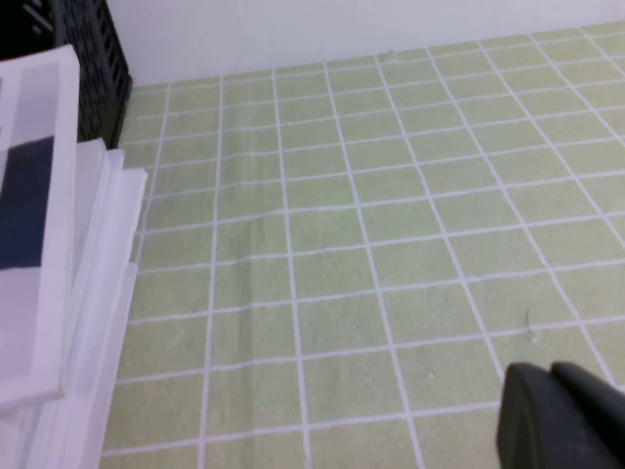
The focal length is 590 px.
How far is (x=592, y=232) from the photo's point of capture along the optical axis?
0.359 m

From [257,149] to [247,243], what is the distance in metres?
0.103

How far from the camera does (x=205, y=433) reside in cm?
27.5

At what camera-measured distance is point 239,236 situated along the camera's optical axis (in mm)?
371

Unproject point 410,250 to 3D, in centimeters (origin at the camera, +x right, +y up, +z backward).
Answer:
(6.4, -0.6, -35.5)

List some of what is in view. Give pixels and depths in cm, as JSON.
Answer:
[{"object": "holder", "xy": [89, 59], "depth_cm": 41.7}]

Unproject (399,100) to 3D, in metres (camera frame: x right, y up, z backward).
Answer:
(0.077, 0.115, -0.482)

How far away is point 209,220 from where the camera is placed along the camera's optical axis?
0.385 metres

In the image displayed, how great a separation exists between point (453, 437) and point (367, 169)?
0.204 metres

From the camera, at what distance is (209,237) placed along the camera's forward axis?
372mm

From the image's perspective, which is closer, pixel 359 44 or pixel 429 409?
pixel 429 409

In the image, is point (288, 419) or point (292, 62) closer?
point (288, 419)

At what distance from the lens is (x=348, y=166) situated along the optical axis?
16.54 inches

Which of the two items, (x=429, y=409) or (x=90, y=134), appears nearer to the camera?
(x=429, y=409)

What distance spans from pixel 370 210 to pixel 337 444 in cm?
16.3

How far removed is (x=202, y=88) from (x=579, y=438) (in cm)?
47.8

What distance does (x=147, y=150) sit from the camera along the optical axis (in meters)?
0.449

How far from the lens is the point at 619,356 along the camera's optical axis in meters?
0.295
